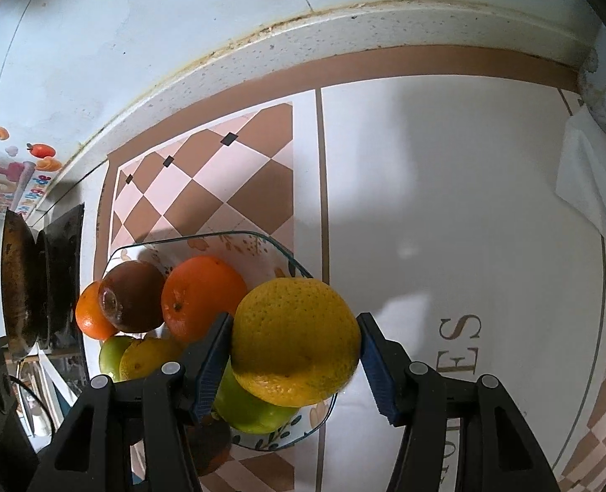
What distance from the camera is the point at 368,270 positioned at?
156 mm

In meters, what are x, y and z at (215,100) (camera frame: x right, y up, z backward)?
(-0.086, 0.147, -0.218)

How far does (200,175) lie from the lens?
0.215m

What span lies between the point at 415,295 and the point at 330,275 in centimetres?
5.6

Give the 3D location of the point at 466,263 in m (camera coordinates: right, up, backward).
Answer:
(0.099, -0.010, -0.134)

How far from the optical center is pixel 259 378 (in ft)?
0.279

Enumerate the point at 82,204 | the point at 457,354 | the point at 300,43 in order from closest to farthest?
the point at 457,354 → the point at 300,43 → the point at 82,204

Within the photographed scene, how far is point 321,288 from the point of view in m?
0.099

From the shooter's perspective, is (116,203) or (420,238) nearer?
(420,238)

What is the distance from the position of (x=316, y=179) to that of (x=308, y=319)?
112 mm

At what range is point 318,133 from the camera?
17.7 centimetres

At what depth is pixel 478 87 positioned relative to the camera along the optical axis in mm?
134

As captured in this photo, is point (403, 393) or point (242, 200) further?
point (242, 200)

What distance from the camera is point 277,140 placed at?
18.9 cm

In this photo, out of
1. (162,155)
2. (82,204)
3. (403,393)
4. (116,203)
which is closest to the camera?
(403,393)

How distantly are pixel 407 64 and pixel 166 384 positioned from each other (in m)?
0.241

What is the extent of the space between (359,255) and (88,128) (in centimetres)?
37.8

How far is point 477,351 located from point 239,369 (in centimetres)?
14.0

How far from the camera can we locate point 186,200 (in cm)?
21.8

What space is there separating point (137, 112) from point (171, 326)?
24.4 cm

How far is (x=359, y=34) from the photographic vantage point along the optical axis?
14.9cm

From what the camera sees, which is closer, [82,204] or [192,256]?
[192,256]

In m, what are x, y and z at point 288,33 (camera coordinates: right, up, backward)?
(-0.009, 0.167, -0.151)
